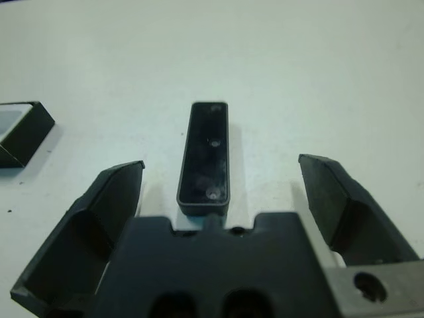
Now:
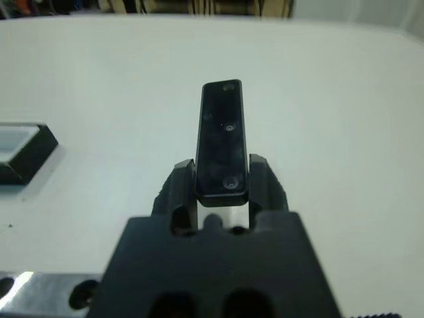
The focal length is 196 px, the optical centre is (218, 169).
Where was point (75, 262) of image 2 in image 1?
hidden
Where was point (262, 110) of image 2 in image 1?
[274, 79]
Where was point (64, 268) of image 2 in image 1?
hidden
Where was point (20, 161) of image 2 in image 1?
[15, 142]
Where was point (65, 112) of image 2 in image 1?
[60, 89]
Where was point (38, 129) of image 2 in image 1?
[31, 107]
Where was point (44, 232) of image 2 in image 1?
[44, 216]
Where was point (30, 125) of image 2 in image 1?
[23, 103]
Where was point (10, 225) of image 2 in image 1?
[9, 211]
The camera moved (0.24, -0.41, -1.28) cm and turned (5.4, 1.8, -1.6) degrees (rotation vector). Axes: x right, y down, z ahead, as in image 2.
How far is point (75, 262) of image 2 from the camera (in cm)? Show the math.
In image 1: hidden, so can't triangulate
Estimated depth ~ 10.4 cm
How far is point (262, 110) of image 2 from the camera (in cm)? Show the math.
In image 1: (274, 79)
Lens distortion: small
With the camera's turn undone = (274, 79) rotated by (-5.4, -1.8, 1.6) degrees = (268, 103)
Shift in y = 103 - 110 = -7 px, too small to triangulate
Estimated depth ~ 21.7 cm
